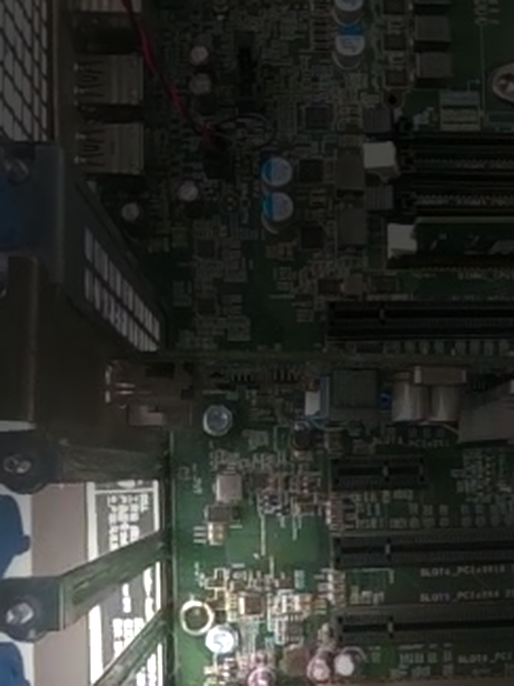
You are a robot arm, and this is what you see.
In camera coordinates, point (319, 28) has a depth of 24.1 cm.
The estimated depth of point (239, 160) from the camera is 23.6 cm.
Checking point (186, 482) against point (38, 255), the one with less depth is point (38, 255).
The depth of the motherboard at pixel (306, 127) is 23.6 cm.
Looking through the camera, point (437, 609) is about 21.3 cm away.
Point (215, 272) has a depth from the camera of 23.1 cm.
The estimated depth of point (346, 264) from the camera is 23.0 cm.
